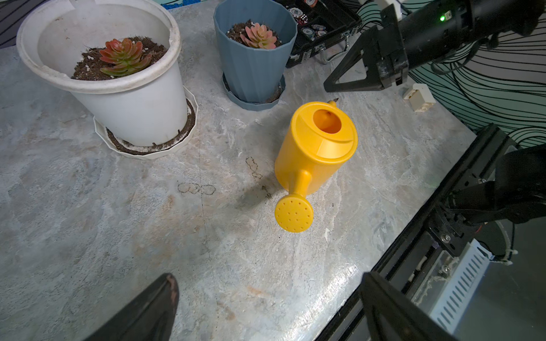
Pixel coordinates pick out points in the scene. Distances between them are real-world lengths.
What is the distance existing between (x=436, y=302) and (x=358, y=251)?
139mm

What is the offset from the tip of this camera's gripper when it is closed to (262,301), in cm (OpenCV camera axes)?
(-1.0, 12.1, 17.8)

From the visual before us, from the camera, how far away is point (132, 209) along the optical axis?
0.962ft

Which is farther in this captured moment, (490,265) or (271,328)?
(490,265)

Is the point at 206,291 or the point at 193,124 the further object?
the point at 193,124

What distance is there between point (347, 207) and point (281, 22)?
1.124 feet

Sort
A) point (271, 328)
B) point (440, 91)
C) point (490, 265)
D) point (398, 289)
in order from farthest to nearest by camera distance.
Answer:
point (440, 91) → point (490, 265) → point (398, 289) → point (271, 328)

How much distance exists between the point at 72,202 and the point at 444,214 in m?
0.635

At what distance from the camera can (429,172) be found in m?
0.415

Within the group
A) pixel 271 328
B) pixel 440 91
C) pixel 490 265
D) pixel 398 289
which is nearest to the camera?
pixel 271 328

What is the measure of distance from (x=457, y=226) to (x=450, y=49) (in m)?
0.297

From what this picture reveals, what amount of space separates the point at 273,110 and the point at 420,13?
25.8cm

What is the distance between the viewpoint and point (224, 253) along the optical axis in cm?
29.0

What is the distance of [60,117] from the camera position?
13.01 inches

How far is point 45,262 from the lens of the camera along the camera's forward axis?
9.91 inches

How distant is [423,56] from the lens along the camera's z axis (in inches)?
8.95

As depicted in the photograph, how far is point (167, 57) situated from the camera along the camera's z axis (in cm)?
23.0

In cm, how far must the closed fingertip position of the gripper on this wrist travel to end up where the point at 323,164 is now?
16.9

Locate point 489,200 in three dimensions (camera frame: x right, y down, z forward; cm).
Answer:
(36.7, 4.1, 31.7)

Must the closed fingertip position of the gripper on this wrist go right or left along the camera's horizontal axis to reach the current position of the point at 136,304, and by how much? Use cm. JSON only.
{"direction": "left", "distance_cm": 5.0}

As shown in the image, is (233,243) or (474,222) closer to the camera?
(233,243)

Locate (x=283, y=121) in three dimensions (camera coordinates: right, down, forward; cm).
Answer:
(2.9, -10.4, 40.5)

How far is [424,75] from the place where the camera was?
0.568 metres

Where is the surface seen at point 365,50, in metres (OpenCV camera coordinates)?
(0.126, -0.152, 0.252)

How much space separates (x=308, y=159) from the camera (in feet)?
0.780

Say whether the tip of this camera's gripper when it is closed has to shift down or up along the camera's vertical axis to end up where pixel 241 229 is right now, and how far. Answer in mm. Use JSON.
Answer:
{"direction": "down", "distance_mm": 34}

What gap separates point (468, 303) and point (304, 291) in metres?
0.280
